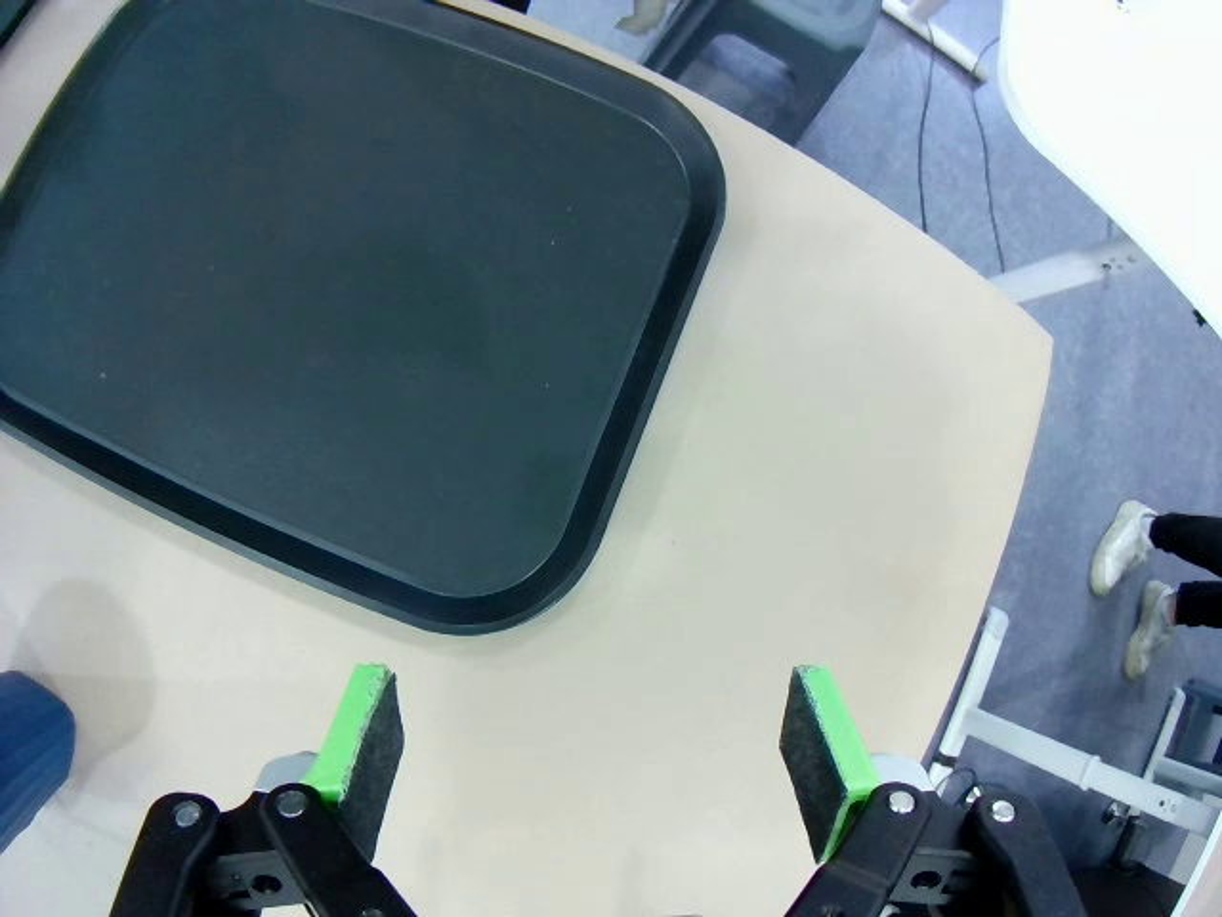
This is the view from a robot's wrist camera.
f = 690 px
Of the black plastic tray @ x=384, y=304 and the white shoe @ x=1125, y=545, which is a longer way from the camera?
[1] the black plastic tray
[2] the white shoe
2
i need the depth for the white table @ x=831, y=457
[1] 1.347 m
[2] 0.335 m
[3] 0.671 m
2
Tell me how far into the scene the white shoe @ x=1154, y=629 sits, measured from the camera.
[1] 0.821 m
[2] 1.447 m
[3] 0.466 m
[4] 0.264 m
2
